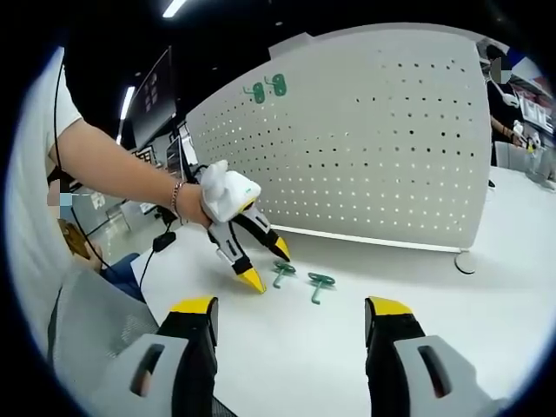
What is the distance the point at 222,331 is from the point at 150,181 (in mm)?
263

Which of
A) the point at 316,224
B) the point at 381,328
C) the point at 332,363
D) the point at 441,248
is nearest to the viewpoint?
the point at 381,328

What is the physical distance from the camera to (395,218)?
0.28 metres

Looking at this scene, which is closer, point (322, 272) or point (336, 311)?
point (336, 311)

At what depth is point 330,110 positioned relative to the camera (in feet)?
0.83

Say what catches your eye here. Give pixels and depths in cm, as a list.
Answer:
- white pegboard (374, 148): 24.8 cm

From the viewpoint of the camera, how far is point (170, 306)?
270 mm

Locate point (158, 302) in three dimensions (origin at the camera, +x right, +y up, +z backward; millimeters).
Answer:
(-269, -185, -278)

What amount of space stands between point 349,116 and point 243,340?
1.180ft

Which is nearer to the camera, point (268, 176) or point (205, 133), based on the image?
point (268, 176)

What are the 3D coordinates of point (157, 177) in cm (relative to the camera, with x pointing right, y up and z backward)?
(-21.7, 6.0, -24.6)

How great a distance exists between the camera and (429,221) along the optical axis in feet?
0.80

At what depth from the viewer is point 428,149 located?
0.649ft

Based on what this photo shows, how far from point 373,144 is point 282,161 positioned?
0.582 feet

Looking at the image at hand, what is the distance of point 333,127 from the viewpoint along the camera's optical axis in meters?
0.27

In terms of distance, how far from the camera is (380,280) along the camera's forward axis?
24.6cm

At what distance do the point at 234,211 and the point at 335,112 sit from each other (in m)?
0.21

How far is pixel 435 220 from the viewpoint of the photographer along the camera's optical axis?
23.5cm
